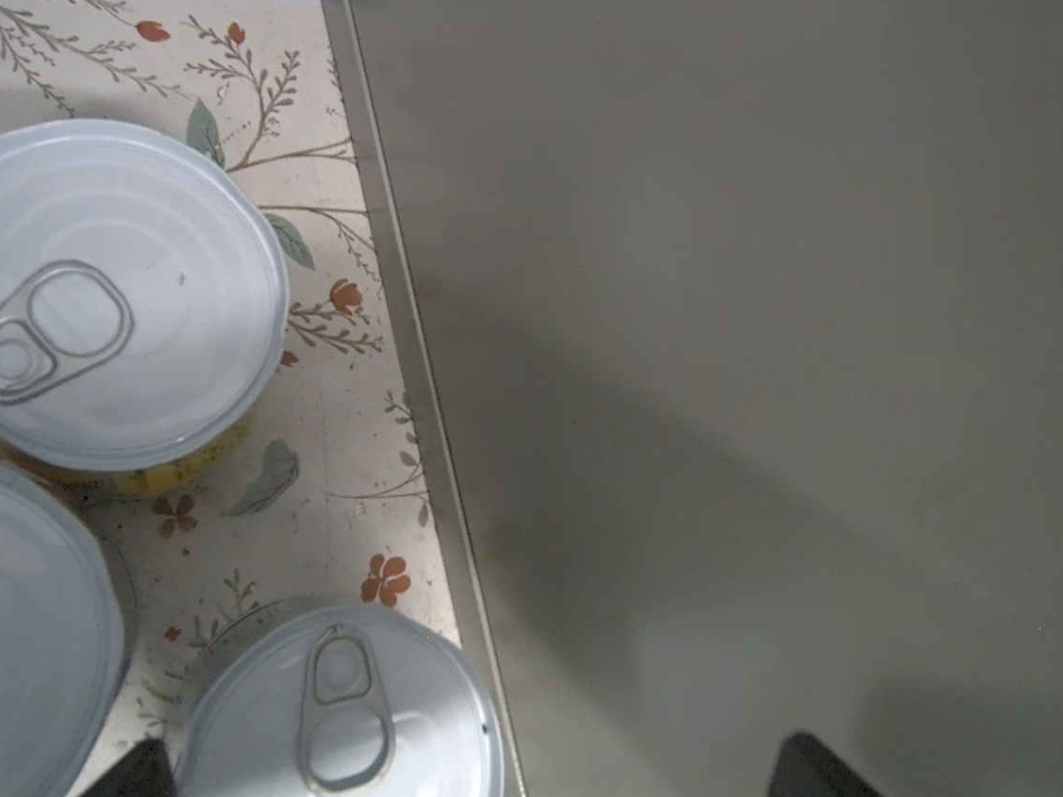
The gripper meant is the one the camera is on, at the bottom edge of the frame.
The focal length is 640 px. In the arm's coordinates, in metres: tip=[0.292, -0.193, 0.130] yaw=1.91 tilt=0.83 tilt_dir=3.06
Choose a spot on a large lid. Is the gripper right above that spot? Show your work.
Large lid: at (343, 756)
Going straight down, the gripper lands at: (365, 718)
Offset right in the picture ~ -0.005 m
Offset up in the picture ~ -0.007 m
Picture right, in the arm's axes = (cos(yaw), sin(yaw)) = (cos(1.91), sin(1.91)) = (-0.333, 0.943)
Picture up, in the arm's axes = (-sin(yaw), cos(yaw)) = (-0.943, -0.333)
Move = offset right * picture right + offset up * picture up = -0.005 * (-0.333, 0.943) + (-0.007) * (-0.943, -0.333) = (0.008, -0.002) m
Target = tip + move = (0.292, -0.193) + (0.008, -0.002) = (0.300, -0.195) m
Length of the move = sqrt(0.008**2 + (-0.002)**2) = 0.008 m
Lined up (within 0.02 m)? 0.008 < 0.02, so yes
